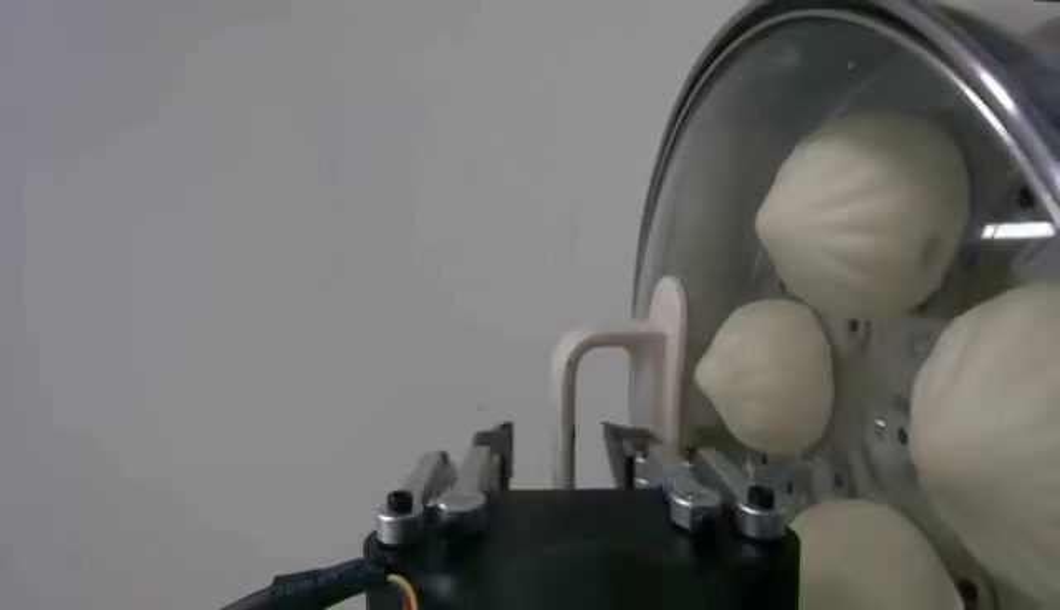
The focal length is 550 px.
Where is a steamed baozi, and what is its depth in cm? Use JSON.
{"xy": [764, 368], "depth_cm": 25.5}
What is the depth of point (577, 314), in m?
0.517
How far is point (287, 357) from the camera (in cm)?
50.9
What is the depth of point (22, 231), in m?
0.485
